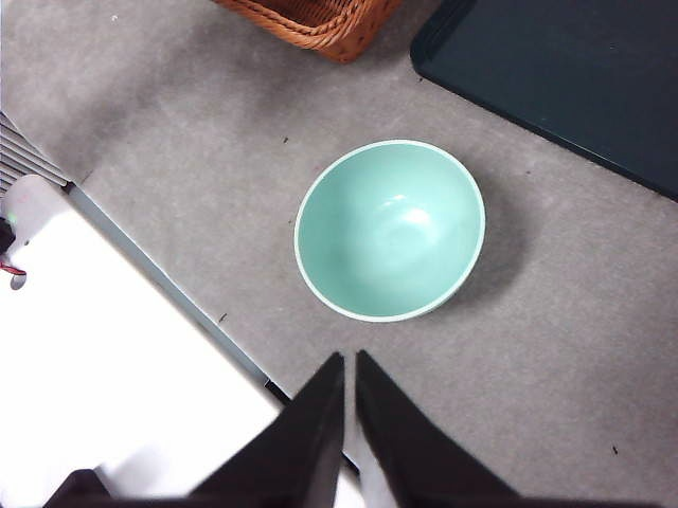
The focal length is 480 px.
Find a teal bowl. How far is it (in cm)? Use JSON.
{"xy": [389, 228], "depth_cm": 34.5}
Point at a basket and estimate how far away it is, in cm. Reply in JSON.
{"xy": [337, 29], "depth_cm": 35.1}
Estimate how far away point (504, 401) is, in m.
0.29
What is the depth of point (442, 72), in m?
0.38
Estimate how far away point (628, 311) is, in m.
0.29
